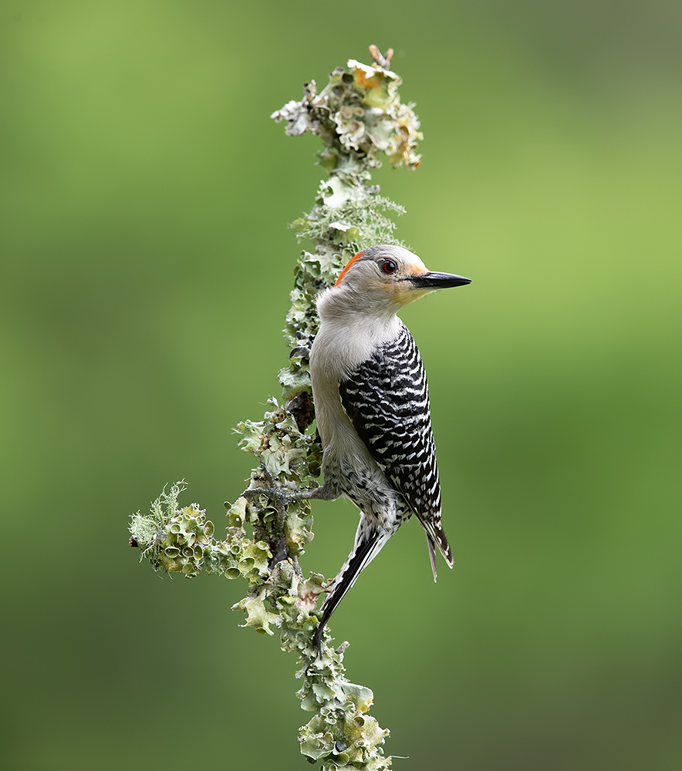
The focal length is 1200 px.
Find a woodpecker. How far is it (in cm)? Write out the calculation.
Location: (374, 408)
Opposite edges: (319, 648), (374, 247)
Size in the image = √((374 - 319)² + (648 - 247)²) = 405 px
True size ≈ 18.8 cm
Distance from the camera = focal length · true size / size in the image = 1200 · 18.8 / 405 = 55.7 cm
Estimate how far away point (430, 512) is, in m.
0.570
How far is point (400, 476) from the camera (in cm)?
56.0
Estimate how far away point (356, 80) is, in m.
0.580
